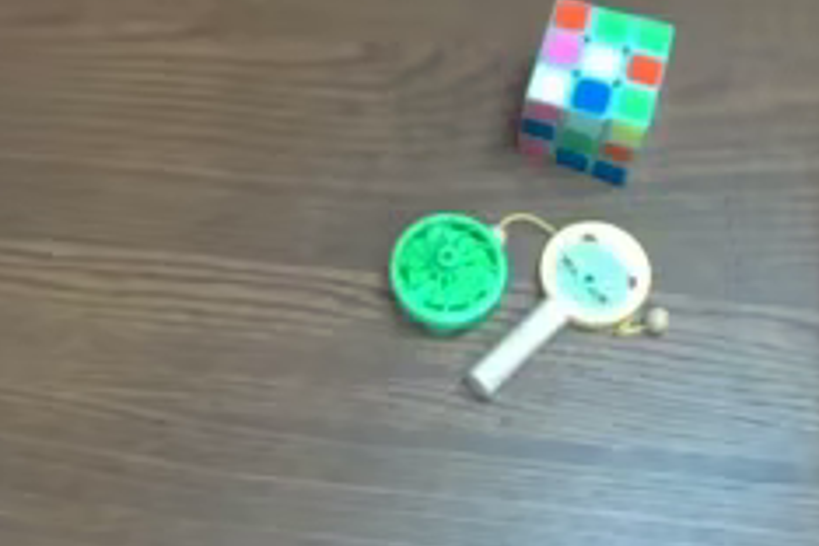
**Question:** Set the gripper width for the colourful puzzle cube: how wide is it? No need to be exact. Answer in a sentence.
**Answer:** The colourful puzzle cube measures 2 inches across.

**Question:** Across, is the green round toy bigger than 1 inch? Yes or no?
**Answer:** Yes.

